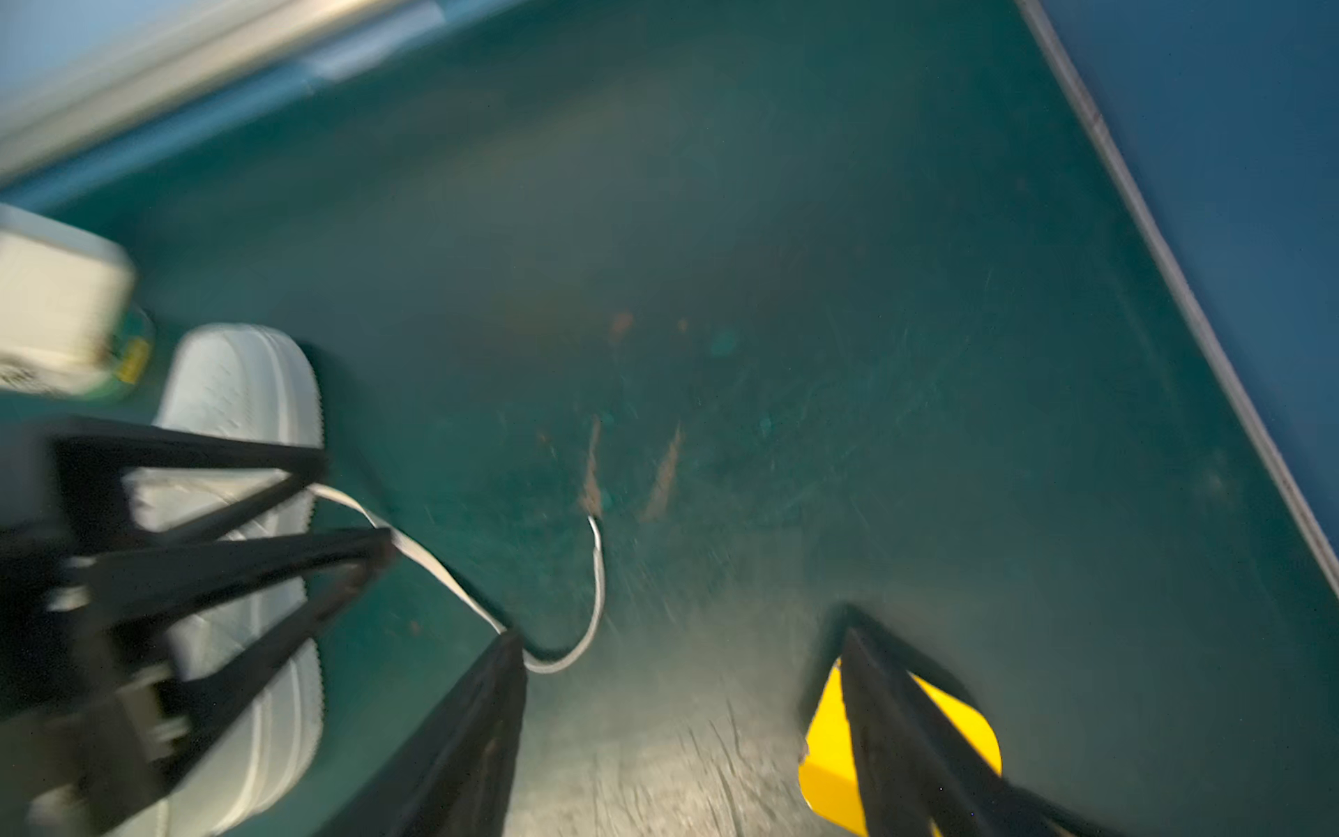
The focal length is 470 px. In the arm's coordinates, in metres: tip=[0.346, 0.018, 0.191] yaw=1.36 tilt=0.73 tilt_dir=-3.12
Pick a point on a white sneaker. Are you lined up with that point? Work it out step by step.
White sneaker: at (239, 379)
Going straight down, the gripper lands at: (735, 557)
Gap right in the picture ~ -0.304 m
Gap up in the picture ~ 0.100 m
Picture right, in the arm's axes = (cos(yaw), sin(yaw)) = (cos(1.36), sin(1.36)) = (0.209, 0.978)
Picture up, in the arm's axes = (-sin(yaw), cos(yaw)) = (-0.978, 0.209)
Move = gap right * picture right + gap up * picture up = -0.304 * (0.209, 0.978) + 0.100 * (-0.978, 0.209) = (-0.161, -0.276) m
Target = tip + move = (0.346, 0.018) + (-0.161, -0.276) = (0.185, -0.258) m
Length of the move = sqrt((-0.161)**2 + (-0.276)**2) = 0.320 m
Lined up (within 0.02 m)? 0.320 >= 0.02, so no
